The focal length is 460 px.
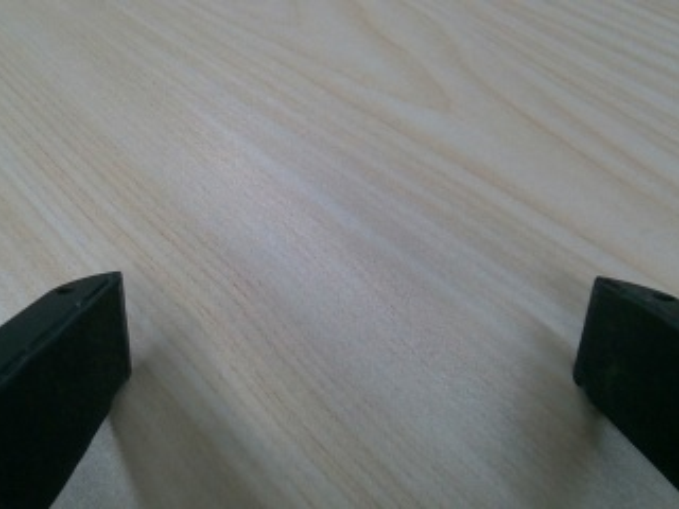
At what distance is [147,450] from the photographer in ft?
0.287

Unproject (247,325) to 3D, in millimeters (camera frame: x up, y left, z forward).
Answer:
(-16, 20, 100)

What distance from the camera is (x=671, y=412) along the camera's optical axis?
70 mm

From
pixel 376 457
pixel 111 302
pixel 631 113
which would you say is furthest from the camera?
pixel 631 113

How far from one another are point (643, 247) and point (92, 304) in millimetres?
121

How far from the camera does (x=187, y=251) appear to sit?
10.7 centimetres

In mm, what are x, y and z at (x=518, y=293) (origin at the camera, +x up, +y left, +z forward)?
(-9, -41, 108)

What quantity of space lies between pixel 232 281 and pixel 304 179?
3.3 centimetres

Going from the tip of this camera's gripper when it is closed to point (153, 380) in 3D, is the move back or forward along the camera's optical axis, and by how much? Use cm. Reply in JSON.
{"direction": "back", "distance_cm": 1.9}

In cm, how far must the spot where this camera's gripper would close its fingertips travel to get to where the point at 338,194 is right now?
2.2

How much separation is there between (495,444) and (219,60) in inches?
4.92

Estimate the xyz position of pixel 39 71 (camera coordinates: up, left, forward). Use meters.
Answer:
(0.055, 0.090, 0.131)

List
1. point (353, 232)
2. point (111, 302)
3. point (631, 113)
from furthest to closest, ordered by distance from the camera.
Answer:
point (631, 113)
point (353, 232)
point (111, 302)

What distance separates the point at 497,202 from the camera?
0.119 m

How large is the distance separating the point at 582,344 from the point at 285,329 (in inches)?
2.26

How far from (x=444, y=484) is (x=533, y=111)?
0.102 meters

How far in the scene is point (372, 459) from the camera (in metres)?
0.090

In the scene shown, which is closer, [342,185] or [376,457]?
[376,457]

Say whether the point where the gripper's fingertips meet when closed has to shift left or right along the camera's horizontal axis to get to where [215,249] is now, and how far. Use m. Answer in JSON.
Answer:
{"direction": "left", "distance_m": 0.030}

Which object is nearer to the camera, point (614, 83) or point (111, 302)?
point (111, 302)

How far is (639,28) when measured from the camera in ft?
0.502

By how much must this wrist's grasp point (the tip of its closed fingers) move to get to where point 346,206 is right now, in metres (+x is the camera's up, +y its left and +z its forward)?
(0.018, -0.001, 0.003)

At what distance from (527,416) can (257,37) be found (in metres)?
0.128

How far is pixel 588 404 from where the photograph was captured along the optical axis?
9.8cm

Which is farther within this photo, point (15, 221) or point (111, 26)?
point (111, 26)

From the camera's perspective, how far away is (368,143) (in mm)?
125

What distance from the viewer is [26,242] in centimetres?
10.6
